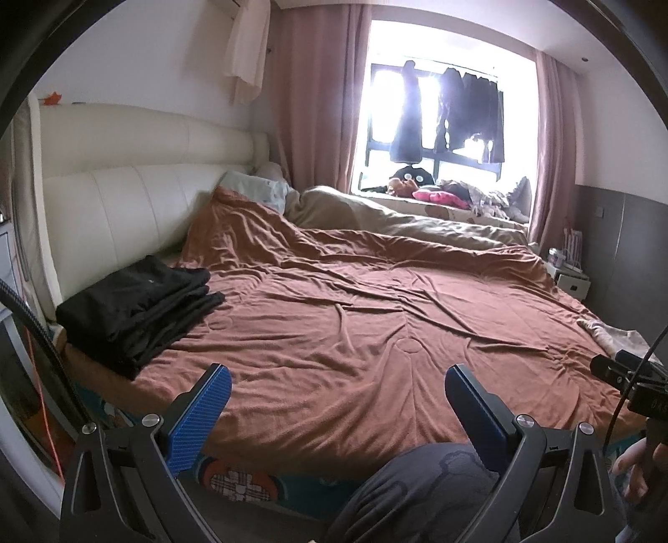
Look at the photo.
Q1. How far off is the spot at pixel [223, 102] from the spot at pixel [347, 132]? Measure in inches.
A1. 32.8 inches

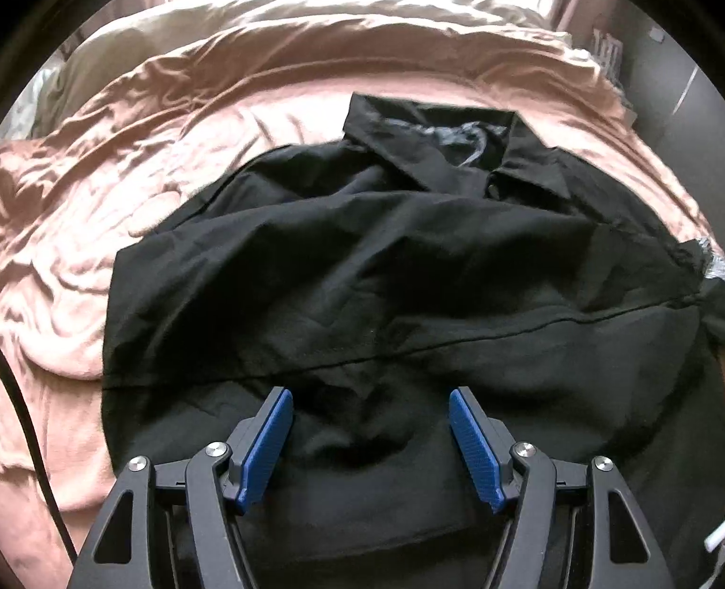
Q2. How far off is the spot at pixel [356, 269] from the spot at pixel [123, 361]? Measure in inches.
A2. 4.7 inches

